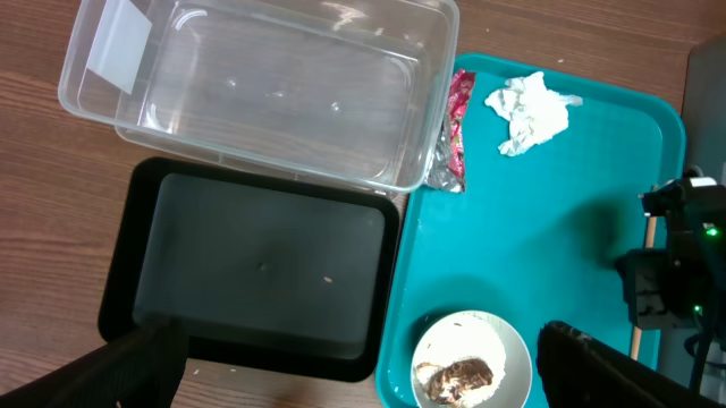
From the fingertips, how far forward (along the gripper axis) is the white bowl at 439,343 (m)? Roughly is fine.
0.21 meters

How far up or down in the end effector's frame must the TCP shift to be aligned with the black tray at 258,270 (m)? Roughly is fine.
0.16 meters down

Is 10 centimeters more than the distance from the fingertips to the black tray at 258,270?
no

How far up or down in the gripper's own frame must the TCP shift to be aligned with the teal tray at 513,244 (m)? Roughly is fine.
0.15 meters down

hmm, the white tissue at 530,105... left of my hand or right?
right

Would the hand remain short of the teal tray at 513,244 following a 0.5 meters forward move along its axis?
no

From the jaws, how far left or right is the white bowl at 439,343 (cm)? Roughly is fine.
8 centimeters right

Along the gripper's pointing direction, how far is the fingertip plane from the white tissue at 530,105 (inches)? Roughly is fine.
13 inches

